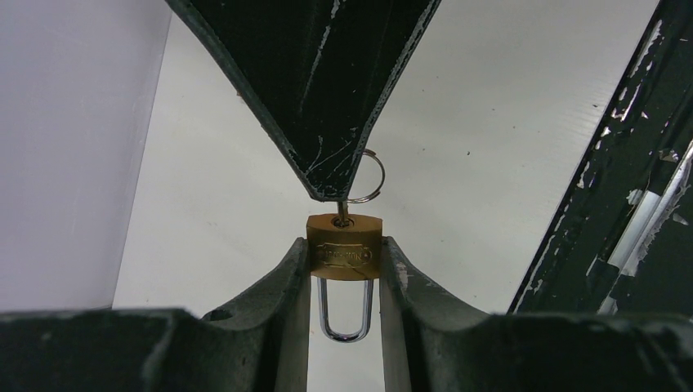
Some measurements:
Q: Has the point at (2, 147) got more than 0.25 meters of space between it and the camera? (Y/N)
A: Y
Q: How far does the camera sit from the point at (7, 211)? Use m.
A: Maybe 0.588 meters.
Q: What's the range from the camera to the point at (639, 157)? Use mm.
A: Maybe 297 millimeters.
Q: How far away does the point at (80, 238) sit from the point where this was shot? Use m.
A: 0.696 meters.
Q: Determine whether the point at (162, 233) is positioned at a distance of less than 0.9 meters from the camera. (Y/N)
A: Y
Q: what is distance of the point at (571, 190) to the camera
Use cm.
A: Its depth is about 32.5 centimeters.
